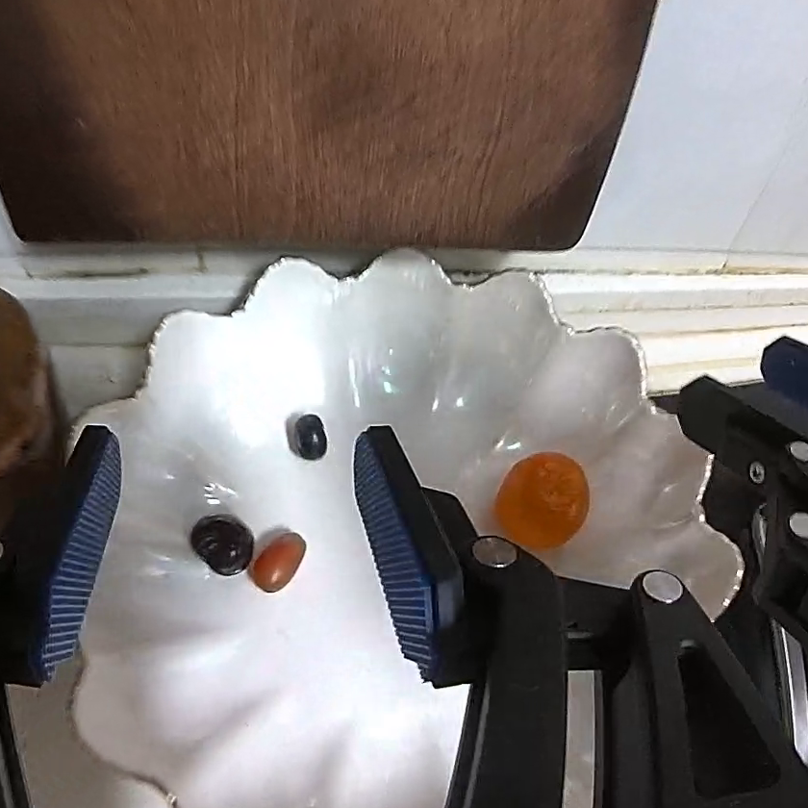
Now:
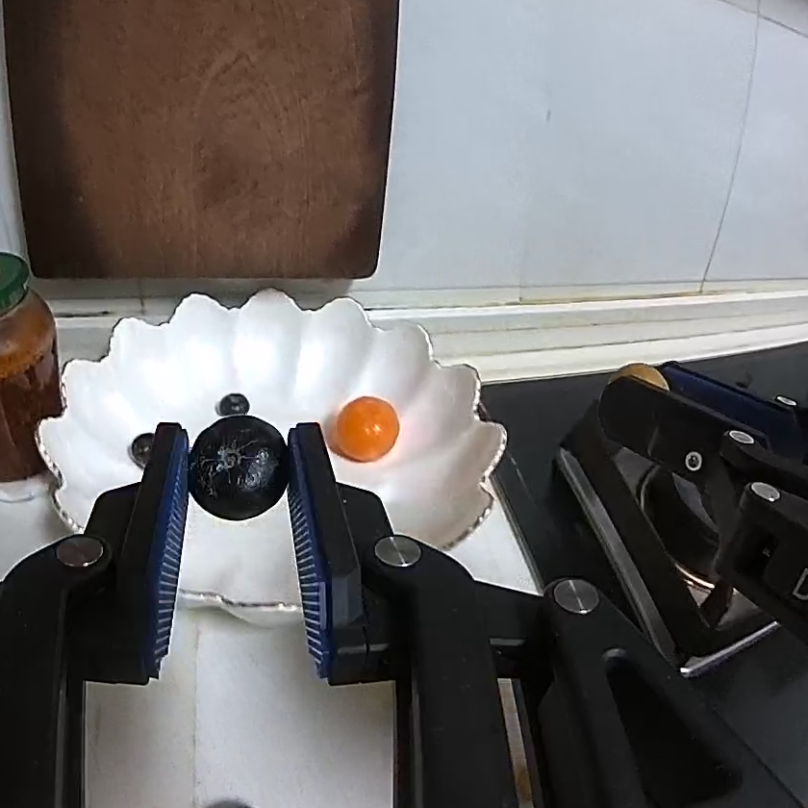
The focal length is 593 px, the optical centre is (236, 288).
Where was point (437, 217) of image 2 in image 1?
[661, 157]
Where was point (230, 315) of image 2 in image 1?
[341, 291]
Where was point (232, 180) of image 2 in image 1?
[368, 90]
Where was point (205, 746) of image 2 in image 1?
out of view
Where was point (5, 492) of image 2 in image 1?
hidden
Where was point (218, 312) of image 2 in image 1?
[323, 287]
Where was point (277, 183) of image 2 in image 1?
[451, 99]
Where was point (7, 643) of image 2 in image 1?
on the gripper
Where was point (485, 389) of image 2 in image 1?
[674, 401]
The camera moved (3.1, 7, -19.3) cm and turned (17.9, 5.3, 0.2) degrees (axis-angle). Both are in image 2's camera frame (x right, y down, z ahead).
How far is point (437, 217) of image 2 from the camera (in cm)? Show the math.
Match in image 1: (661, 157)
Lens distortion: too large to triangulate
Depth ≈ 46.5 cm
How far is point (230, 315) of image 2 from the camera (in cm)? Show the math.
Match in image 1: (341, 291)
Lens distortion: small
Corrected for the turn = (341, 291) rotated by (-17.9, -5.3, -0.2) degrees = (289, 481)
Shift in y = 481 - 315 = 166 px
Pixels from centre = 481 - 288 = 193 px
Depth = (focal length * move down - pixels from centre * move ahead) / shift = (593 * 7 - 193 * (-19.3)) / 166 = (4151 - (-3724.9)) / 166 = 7875.9 / 166 = 47.4 cm
